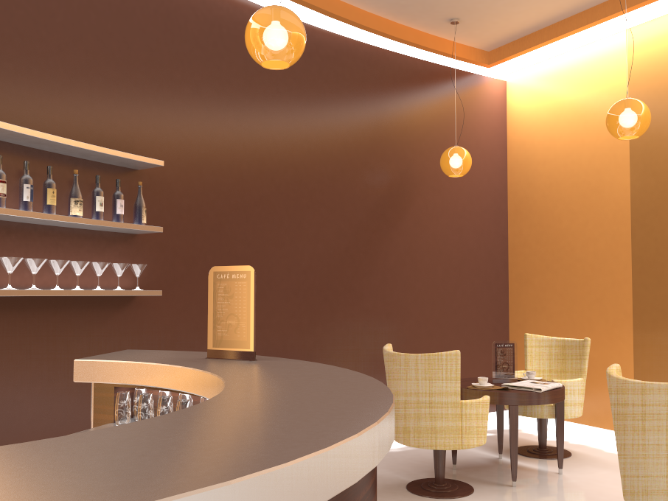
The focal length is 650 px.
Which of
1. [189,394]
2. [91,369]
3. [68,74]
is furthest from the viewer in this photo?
[68,74]

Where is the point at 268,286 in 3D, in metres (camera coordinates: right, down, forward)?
(-0.55, 0.30, 5.44)

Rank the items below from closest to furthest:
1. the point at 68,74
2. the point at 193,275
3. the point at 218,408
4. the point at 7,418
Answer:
1. the point at 218,408
2. the point at 7,418
3. the point at 68,74
4. the point at 193,275

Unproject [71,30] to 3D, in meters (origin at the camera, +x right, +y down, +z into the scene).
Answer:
(-1.64, -1.38, 4.13)

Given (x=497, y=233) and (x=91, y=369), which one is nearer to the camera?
(x=91, y=369)

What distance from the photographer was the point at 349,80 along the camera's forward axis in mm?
6182

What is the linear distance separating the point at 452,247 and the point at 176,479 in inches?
238

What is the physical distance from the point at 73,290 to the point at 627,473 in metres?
3.11

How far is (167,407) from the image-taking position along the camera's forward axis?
8.66ft

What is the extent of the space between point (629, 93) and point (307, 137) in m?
3.05

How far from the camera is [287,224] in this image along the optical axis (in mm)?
5614

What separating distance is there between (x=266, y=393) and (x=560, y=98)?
585cm

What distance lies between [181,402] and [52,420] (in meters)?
1.78

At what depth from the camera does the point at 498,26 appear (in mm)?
6434

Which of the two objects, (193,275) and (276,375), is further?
(193,275)

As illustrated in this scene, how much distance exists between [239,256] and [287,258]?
508 millimetres

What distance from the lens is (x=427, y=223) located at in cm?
670

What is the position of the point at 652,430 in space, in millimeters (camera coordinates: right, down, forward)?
(1465, 830, 2986)

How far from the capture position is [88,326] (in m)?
4.15

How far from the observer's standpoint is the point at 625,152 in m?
6.13

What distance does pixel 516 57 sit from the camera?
22.5 ft

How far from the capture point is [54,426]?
3.91m

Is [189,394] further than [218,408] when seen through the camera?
Yes
